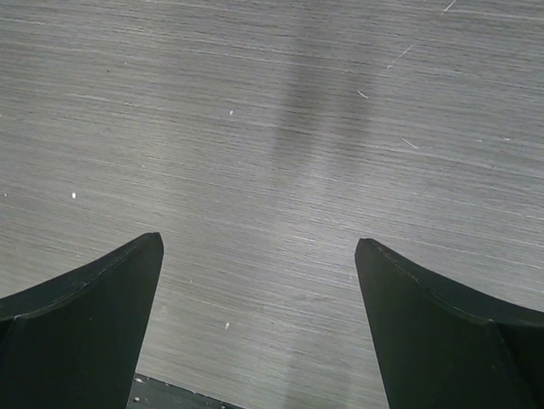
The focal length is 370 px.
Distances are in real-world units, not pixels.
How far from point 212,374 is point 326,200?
0.219 metres

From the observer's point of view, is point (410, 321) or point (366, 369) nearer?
point (410, 321)

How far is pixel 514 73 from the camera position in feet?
0.751

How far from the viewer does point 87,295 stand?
8.7cm

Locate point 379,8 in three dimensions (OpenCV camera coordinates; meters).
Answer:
(0.069, -0.125, 0.233)

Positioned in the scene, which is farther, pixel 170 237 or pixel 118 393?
pixel 170 237

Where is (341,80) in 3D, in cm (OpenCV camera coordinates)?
(4.8, -8.5, 25.1)

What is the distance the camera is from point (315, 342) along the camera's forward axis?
32.6cm

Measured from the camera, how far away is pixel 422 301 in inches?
3.54

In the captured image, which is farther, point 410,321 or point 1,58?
point 1,58

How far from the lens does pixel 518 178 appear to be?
0.248 meters

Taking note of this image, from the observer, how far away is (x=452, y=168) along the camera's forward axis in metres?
0.255

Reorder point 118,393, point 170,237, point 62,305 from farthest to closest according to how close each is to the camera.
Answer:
point 170,237 → point 118,393 → point 62,305

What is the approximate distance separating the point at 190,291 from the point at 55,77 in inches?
8.59

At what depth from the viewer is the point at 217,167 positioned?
0.957 feet

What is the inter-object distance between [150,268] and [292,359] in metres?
0.243

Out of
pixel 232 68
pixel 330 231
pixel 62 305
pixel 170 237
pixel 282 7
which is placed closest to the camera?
pixel 62 305

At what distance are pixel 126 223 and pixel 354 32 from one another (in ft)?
0.802

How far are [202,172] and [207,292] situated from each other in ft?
0.372

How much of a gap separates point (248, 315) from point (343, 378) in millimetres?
104

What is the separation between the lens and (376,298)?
0.125 metres

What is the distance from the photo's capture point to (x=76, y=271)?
0.101 metres

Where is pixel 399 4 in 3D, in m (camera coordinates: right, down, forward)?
(0.081, -0.126, 0.230)
